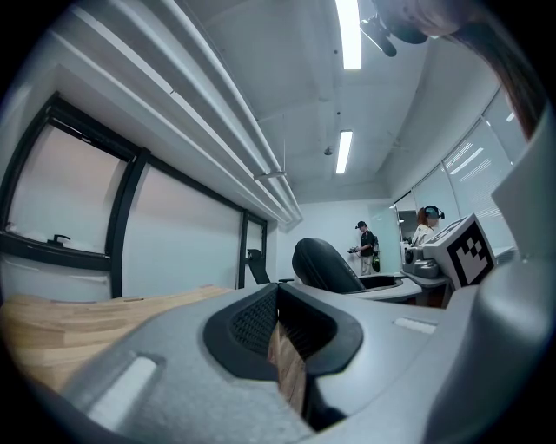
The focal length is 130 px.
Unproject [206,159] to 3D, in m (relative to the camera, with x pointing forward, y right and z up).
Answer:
(1.105, -0.695, 0.593)

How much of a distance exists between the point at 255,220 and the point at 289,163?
184.6 centimetres

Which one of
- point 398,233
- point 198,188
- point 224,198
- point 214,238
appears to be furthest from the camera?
point 398,233

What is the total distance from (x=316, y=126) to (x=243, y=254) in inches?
109.86

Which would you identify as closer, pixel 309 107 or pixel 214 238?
pixel 214 238

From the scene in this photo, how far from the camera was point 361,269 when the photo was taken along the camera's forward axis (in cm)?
294.0

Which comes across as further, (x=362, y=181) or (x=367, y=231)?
(x=362, y=181)

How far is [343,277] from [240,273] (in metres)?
2.19

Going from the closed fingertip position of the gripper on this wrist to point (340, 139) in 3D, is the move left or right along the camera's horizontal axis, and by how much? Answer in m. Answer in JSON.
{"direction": "right", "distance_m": 1.038}

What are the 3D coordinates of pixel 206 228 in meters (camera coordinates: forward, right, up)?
(1.505, -0.894, -0.102)

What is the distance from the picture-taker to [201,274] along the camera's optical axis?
4.495 feet

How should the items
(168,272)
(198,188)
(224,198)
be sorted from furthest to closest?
(224,198) > (198,188) > (168,272)

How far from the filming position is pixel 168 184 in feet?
3.37

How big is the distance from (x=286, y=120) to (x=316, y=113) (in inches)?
22.81

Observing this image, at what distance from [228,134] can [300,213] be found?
259.8 cm

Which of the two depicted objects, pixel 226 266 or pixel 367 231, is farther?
pixel 367 231

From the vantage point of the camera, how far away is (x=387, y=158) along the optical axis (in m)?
2.84

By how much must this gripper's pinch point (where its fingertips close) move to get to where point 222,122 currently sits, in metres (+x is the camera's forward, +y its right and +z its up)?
(0.727, -0.441, 0.817)

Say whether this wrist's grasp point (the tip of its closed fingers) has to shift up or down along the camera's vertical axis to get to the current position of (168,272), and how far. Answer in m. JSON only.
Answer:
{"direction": "down", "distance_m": 0.442}

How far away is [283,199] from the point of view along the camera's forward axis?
8.016 ft

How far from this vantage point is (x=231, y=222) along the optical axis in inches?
79.07

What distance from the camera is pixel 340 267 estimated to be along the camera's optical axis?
154 mm

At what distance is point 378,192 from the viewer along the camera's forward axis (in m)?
3.44

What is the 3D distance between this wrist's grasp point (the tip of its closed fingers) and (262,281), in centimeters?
182.7

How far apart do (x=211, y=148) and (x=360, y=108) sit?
8.575 ft

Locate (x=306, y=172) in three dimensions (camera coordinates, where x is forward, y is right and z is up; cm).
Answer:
(370.6, 82.4, 143.5)

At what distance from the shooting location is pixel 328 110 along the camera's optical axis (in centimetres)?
185.6
